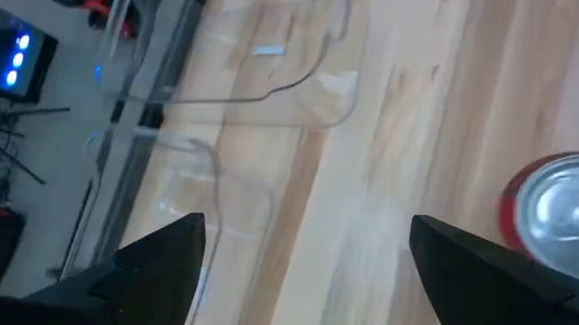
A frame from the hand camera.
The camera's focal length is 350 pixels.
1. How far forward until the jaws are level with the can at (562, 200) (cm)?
4.3
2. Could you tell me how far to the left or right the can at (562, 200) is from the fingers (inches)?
4.5 to the right
